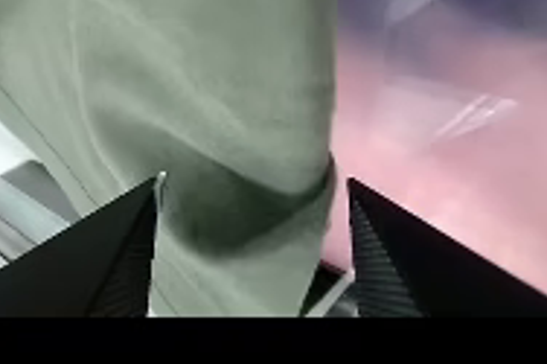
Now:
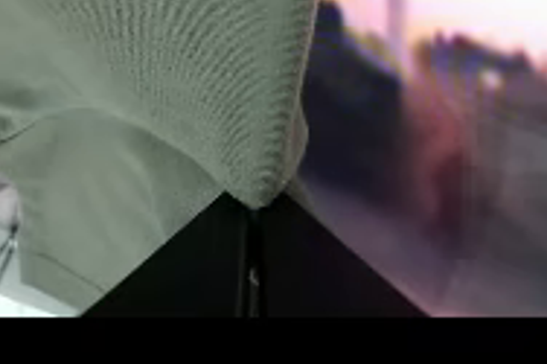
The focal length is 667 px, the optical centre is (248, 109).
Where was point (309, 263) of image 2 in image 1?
on the gripper
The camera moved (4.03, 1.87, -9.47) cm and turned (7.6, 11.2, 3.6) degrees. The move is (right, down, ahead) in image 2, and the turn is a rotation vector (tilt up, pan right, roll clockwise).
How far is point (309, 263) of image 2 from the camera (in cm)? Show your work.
Match in image 1: it moves with the camera, so can't triangulate
Estimated depth ≈ 14.2 cm
